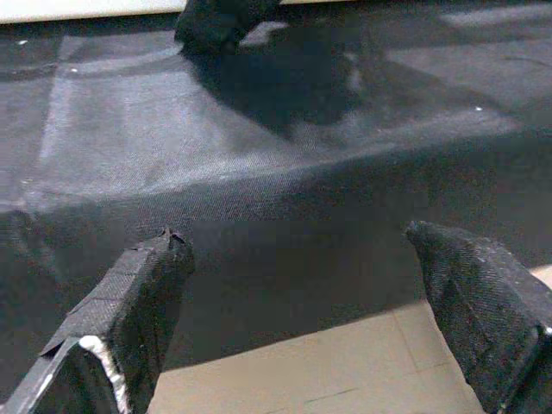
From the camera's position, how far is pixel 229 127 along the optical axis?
167mm

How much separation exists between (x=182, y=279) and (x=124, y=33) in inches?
7.14

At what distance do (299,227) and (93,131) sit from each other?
105mm

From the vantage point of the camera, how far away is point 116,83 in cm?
18.5

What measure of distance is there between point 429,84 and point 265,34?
101 millimetres

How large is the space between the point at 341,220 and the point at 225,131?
0.223 ft

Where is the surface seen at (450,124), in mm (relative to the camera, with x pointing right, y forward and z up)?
(81, 166, 39)

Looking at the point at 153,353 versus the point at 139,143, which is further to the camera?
the point at 139,143

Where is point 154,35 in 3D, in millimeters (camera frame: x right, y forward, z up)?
(-74, 210, 102)

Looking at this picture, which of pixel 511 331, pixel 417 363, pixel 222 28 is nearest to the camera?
pixel 511 331

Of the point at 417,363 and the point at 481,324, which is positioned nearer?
the point at 481,324

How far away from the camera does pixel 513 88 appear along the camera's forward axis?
18.4cm

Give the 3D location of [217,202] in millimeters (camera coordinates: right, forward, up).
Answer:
(-25, 146, 2)

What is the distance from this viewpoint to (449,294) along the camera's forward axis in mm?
82

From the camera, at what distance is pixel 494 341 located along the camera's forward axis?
0.067 m

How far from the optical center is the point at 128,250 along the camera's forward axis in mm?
88

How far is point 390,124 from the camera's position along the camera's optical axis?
0.168 m

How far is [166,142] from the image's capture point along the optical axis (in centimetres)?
16.0

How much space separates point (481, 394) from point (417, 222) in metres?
0.052

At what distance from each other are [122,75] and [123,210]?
3.56 inches

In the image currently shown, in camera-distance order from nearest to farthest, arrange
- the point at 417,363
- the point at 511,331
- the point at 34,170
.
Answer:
the point at 511,331 → the point at 34,170 → the point at 417,363

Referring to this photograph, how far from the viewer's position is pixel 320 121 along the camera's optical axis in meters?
0.170
